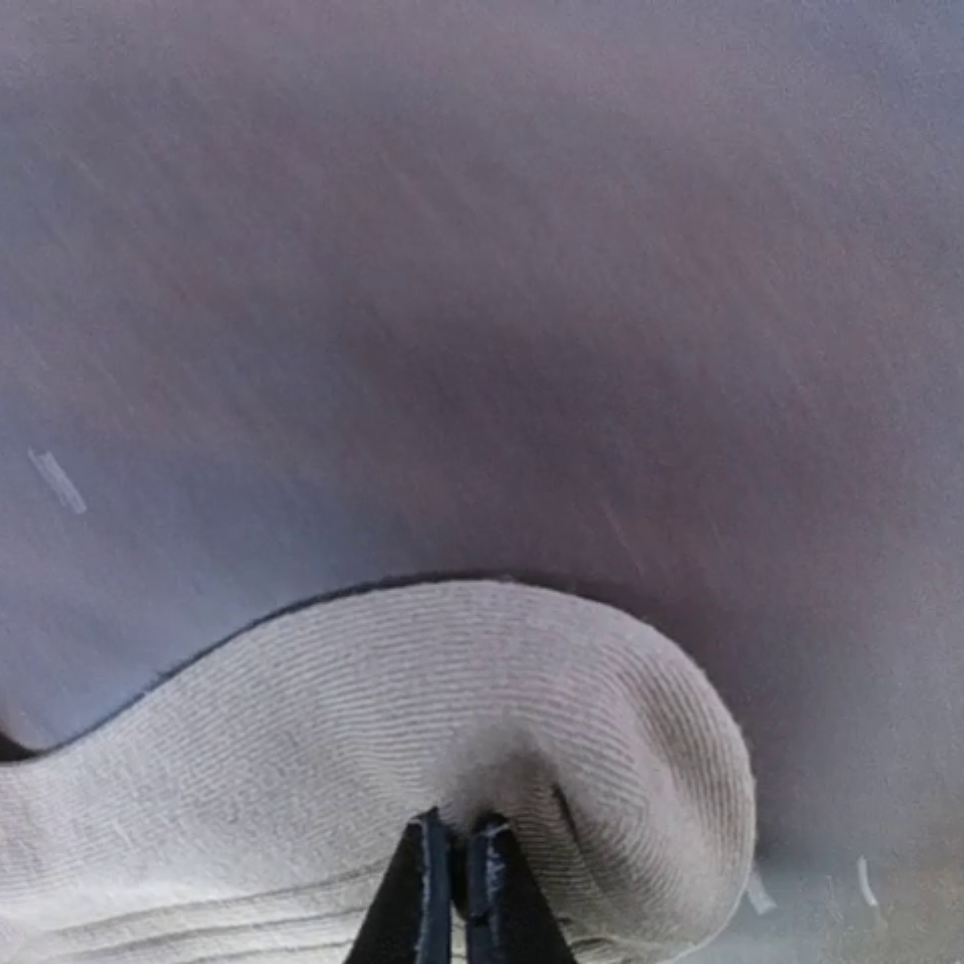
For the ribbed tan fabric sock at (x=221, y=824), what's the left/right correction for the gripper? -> From here, 38 millimeters left.
